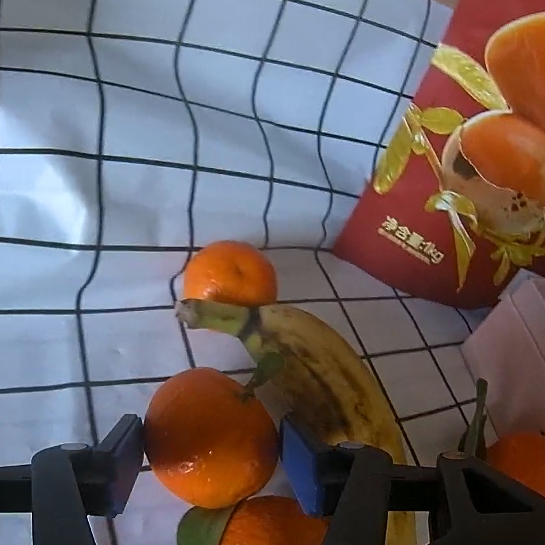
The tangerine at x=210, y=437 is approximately 1.6 inches in width.
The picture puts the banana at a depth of 6.9 inches.
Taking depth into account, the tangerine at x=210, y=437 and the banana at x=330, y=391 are 2.6 inches apart.
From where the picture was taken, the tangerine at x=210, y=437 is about 5.0 inches away.
